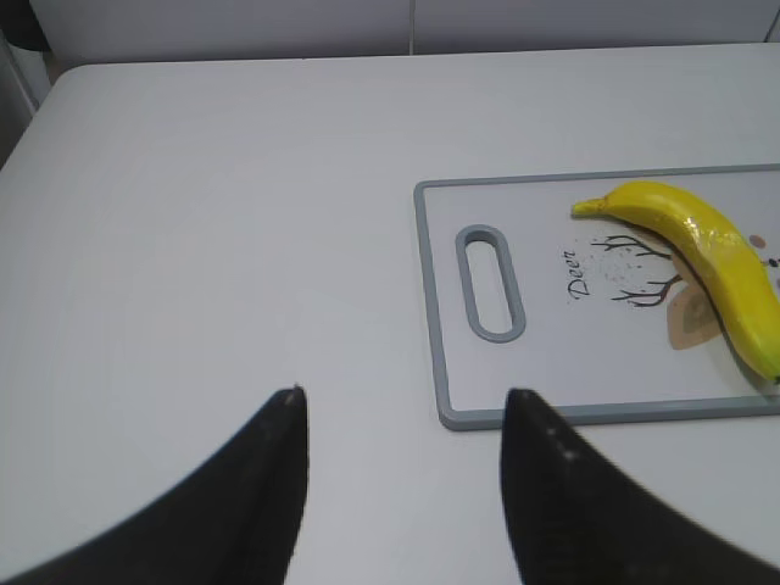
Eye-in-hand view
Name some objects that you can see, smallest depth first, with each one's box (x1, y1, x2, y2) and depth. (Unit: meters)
- yellow banana: [573, 180, 780, 383]; 0.402 m
- white cutting board: [416, 169, 780, 428]; 0.422 m

